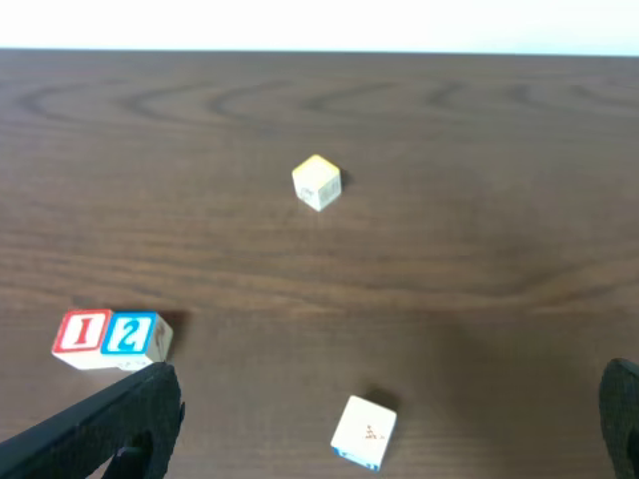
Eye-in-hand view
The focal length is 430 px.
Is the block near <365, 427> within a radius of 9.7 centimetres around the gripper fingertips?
no
